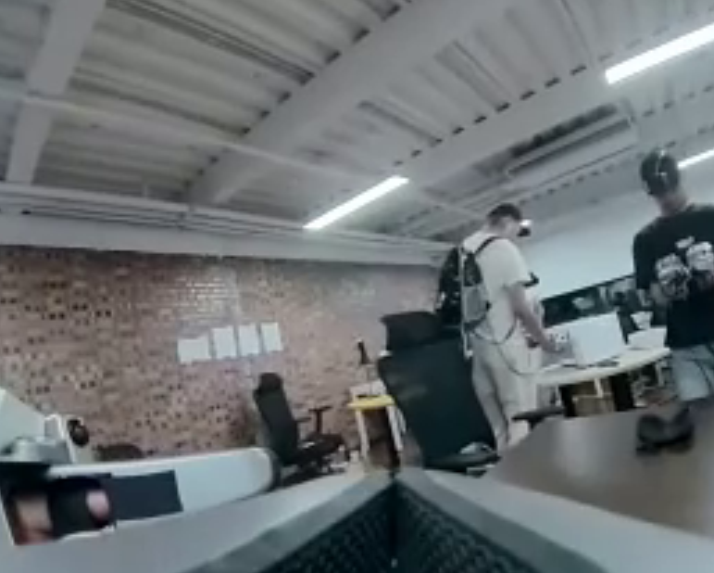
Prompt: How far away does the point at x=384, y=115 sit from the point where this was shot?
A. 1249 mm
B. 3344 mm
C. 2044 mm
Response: B

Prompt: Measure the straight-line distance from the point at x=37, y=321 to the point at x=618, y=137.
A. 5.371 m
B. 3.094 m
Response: A

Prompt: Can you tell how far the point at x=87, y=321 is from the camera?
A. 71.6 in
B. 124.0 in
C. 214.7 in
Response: B

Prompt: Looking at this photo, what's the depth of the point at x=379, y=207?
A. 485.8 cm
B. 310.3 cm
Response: A

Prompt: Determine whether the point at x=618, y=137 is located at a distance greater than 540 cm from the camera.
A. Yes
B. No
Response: B

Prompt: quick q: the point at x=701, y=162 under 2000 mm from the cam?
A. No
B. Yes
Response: A

